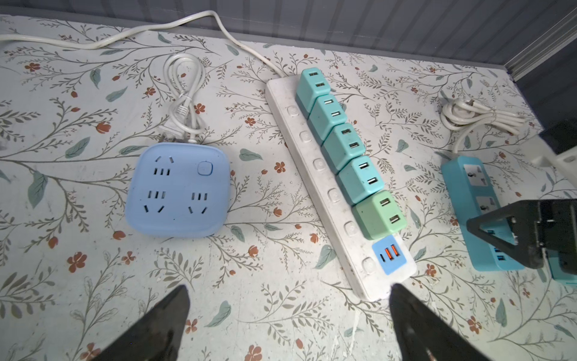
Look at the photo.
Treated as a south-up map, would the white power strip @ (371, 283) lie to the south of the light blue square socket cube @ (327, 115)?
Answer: no
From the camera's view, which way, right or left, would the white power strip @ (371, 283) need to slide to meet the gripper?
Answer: left
